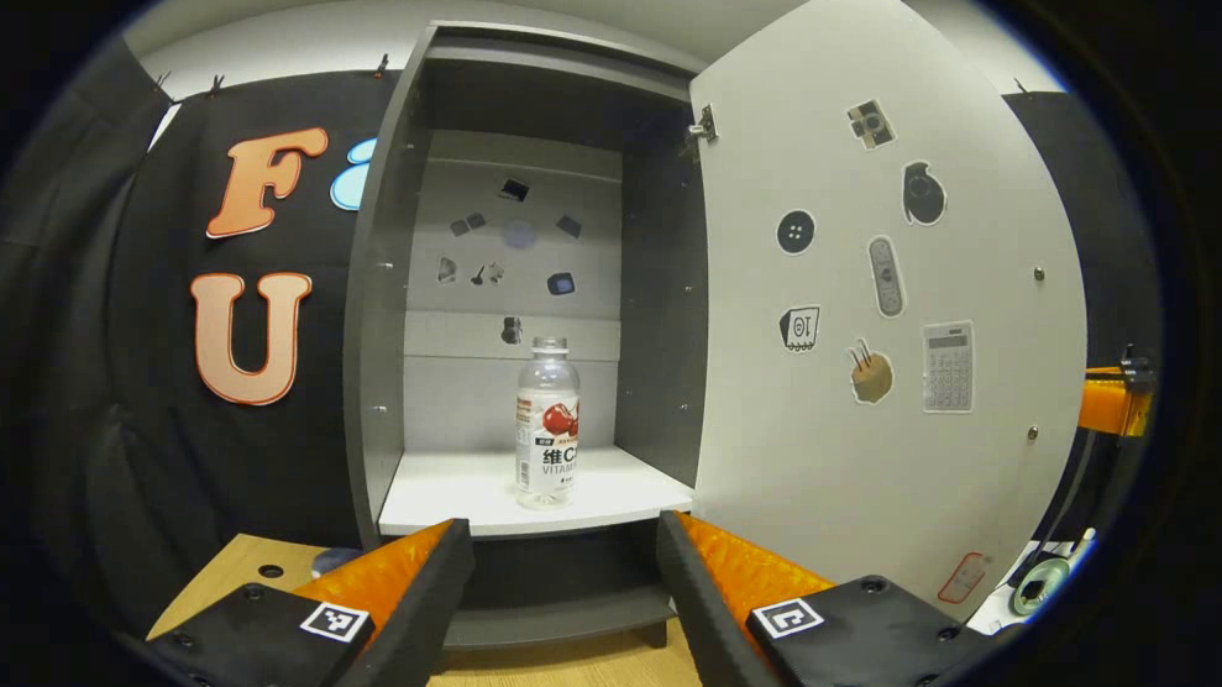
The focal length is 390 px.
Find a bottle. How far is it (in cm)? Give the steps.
Position in the image: (549, 378)
Opposite edges: (516, 422), (577, 423)
Span in pixels = √((577 − 516)² + (423 − 422)²) = 61 px
Physical span ≈ 5.6 cm
Distance = focal length × physical span / span in pixels = 390 × 5.6 / 61 = 35.8 cm
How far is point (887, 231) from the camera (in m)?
0.185
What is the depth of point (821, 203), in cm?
24.2
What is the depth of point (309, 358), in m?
0.634
